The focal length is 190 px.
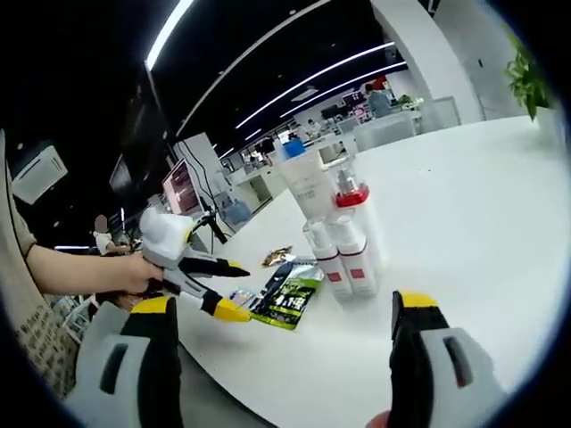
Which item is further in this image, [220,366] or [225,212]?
[225,212]

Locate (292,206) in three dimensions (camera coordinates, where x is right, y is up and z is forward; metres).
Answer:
(0.032, 0.028, 0.714)

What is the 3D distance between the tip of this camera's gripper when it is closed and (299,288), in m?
0.18

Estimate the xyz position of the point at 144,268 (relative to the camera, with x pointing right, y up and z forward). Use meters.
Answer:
(-0.196, -0.078, 0.204)

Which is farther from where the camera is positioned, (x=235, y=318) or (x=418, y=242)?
(x=418, y=242)

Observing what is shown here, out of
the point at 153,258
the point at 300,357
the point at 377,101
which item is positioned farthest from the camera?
the point at 377,101

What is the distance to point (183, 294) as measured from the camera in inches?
8.14

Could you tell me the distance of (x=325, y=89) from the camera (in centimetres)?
457.7

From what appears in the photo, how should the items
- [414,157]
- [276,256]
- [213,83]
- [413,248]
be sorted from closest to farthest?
[413,248] < [276,256] < [414,157] < [213,83]

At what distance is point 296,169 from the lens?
0.23 meters

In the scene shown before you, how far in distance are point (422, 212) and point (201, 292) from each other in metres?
0.40

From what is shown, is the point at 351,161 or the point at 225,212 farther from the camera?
the point at 225,212

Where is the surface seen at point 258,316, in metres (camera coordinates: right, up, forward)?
(-0.042, -0.167, 0.273)

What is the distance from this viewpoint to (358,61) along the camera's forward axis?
3571 millimetres

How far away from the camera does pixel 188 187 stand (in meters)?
0.67

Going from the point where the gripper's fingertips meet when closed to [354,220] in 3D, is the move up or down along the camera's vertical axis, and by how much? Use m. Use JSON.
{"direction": "up", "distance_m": 0.048}

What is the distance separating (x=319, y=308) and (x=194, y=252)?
0.22m

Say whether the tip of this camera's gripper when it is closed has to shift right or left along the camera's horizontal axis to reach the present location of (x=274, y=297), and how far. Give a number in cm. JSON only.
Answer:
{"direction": "left", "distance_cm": 2.7}

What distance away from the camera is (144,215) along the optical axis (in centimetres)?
20.2

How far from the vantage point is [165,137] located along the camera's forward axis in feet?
1.53

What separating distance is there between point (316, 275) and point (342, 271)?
10.7 centimetres

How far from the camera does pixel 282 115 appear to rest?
5.21 m

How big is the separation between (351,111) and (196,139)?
160.87 inches

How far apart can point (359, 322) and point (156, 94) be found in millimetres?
756

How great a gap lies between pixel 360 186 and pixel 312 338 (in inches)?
7.65

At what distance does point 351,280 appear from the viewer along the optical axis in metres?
0.20

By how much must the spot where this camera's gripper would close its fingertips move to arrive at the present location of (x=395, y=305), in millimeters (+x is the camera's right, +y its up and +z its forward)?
(52, 3, -44)
